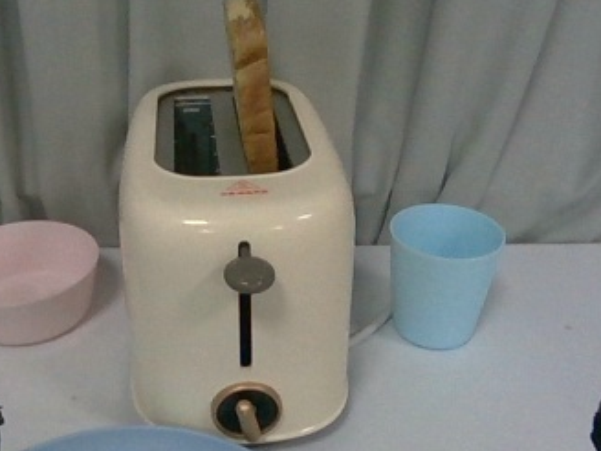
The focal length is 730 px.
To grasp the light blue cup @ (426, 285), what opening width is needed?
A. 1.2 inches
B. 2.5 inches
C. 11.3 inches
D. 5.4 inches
B. 2.5 inches
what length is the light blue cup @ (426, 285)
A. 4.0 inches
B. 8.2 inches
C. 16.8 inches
A. 4.0 inches
